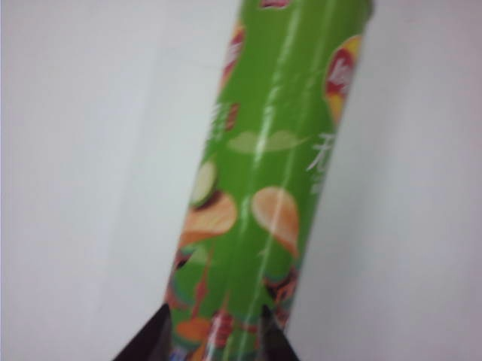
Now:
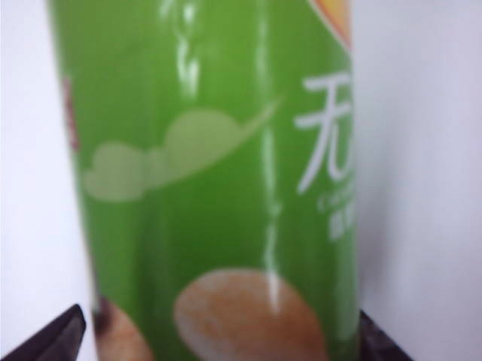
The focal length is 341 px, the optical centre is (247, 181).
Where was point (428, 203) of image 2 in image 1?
[378, 206]
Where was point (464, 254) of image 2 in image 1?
[395, 239]
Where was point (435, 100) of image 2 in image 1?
[387, 148]
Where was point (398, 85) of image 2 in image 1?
[368, 137]
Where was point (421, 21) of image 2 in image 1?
[384, 105]
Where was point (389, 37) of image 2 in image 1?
[366, 111]
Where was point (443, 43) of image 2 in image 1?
[394, 118]
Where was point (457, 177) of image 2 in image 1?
[395, 193]
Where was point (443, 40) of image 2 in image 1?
[394, 117]
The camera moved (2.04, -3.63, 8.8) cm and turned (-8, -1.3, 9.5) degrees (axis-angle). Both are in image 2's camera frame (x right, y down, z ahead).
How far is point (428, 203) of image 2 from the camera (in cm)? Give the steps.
Match in image 1: (378, 206)
Lens distortion: small
Without the rotation = (378, 206) rotated by (8, 1.3, -9.5) degrees = (386, 136)
Shift in y = 136 − 203 = -67 px
Pixels from centre = 136 − 181 = -45 px
Depth = (focal length × move down − pixels from centre × move ahead) / shift = (341 × (-3.63) − (-45) × 8.8) / (-67) = (-1237.83 − (-396)) / (-67) = -841.83 / (-67) = 12.6 cm
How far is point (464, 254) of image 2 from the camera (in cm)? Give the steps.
Match in image 1: (395, 239)
Lens distortion: small
Without the rotation = (395, 239) rotated by (8, 1.3, -9.5) degrees = (407, 166)
Shift in y = 166 − 254 = -88 px
Pixels from centre = 166 − 181 = -15 px
Depth = (focal length × move down − pixels from centre × move ahead) / shift = (341 × (-3.63) − (-15) × 8.8) / (-88) = (-1237.83 − (-132)) / (-88) = -1105.83 / (-88) = 12.6 cm
